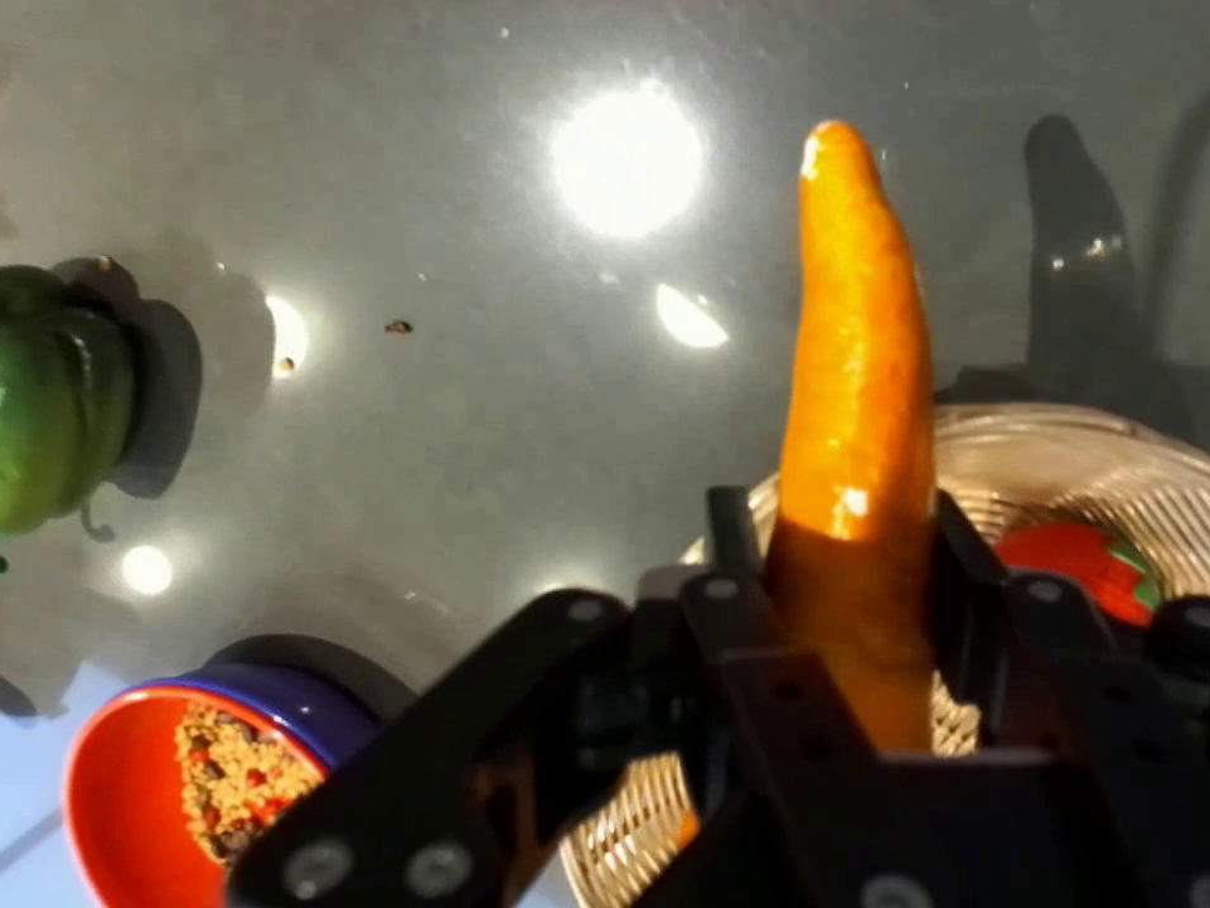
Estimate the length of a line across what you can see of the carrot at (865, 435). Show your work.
Real size ≈ 2.5 cm
Opposite edges: (785, 435), (932, 436)
Size in the image = √((932 − 785)² + (436 − 435)²) = 147 px
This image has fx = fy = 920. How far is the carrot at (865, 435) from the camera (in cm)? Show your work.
Distance from the camera = focal length × real size ÷ size in the image = 920 × 2.5 ÷ 147 = 15.6 cm
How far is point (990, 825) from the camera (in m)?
0.087
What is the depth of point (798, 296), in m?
0.268
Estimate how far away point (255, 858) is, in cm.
8.0
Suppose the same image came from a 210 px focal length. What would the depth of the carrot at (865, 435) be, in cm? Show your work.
Distance from the camera = focal length × real size ÷ size in the image = 210 × 2.5 ÷ 147 = 3.6 cm
